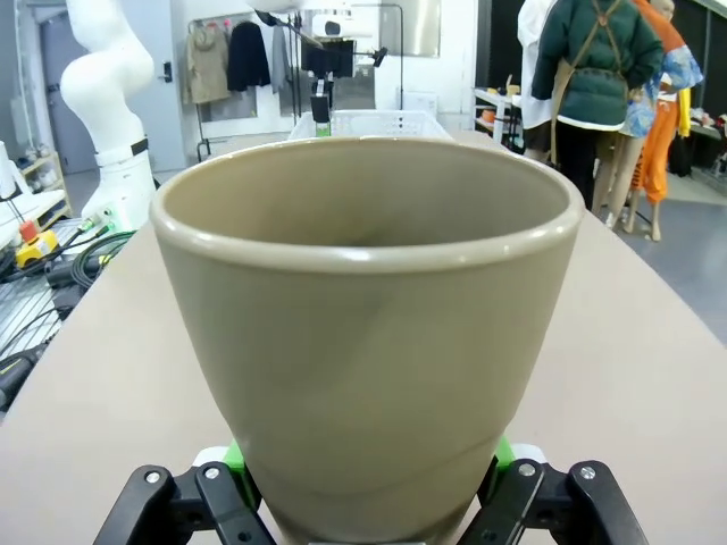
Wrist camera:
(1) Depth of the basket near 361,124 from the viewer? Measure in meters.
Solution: 0.65
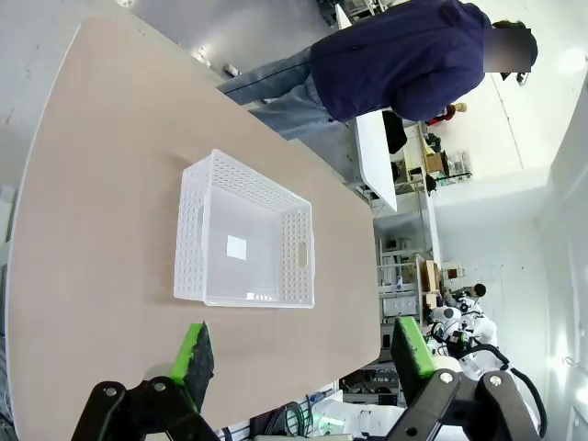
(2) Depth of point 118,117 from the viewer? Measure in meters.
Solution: 0.43
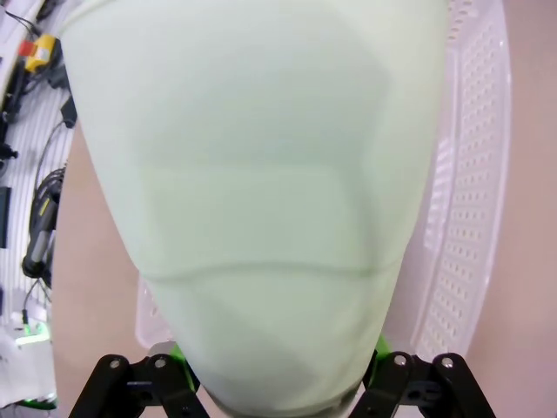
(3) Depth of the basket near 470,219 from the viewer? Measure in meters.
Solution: 0.19
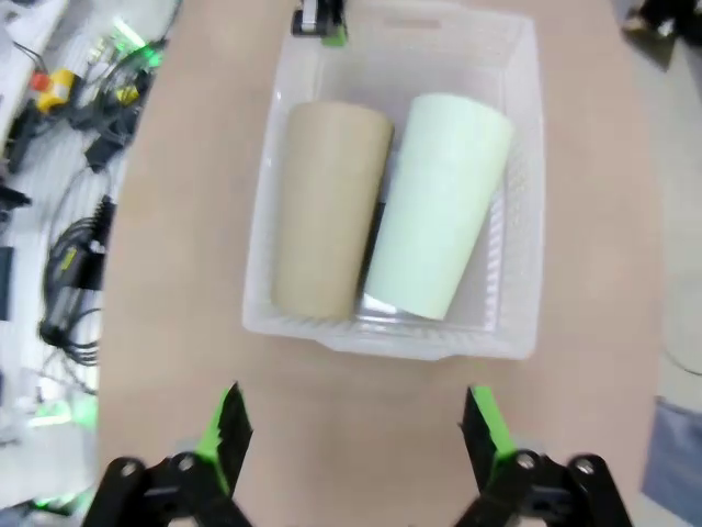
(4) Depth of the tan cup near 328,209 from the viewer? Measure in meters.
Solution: 0.28
